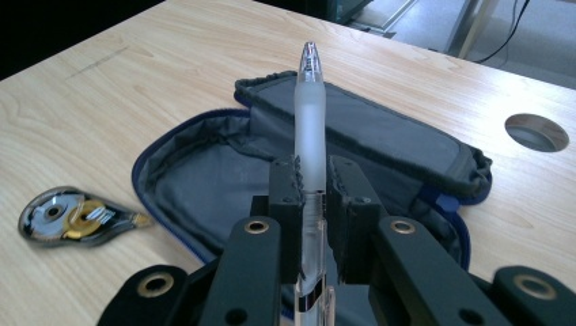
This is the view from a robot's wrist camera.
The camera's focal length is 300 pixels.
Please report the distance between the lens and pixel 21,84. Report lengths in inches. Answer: Around 14.4 inches.
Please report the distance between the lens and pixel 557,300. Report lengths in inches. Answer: Around 2.0 inches.
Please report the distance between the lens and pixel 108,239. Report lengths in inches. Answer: Around 8.9 inches.
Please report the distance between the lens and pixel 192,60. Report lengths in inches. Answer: Around 14.9 inches.
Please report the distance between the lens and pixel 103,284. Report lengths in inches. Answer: Around 8.1 inches.
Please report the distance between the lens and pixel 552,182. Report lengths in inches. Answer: Around 9.3 inches.
